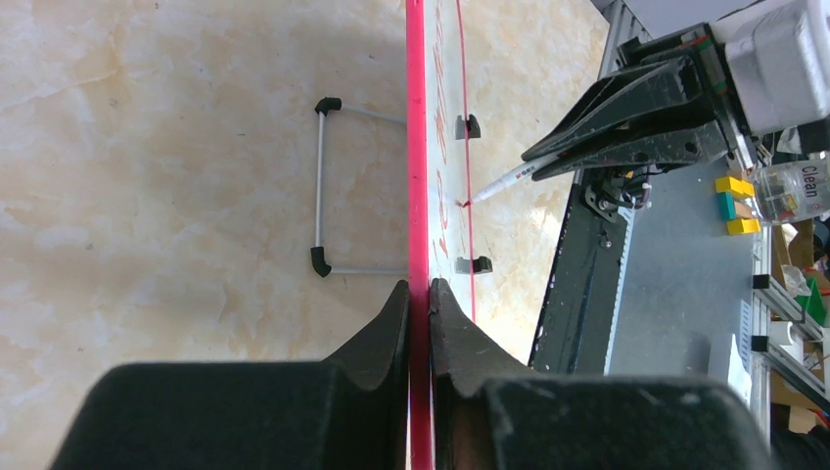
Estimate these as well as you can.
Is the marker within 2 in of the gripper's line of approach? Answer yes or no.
no
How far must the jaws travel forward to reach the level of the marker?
6.0 in along the approach axis.
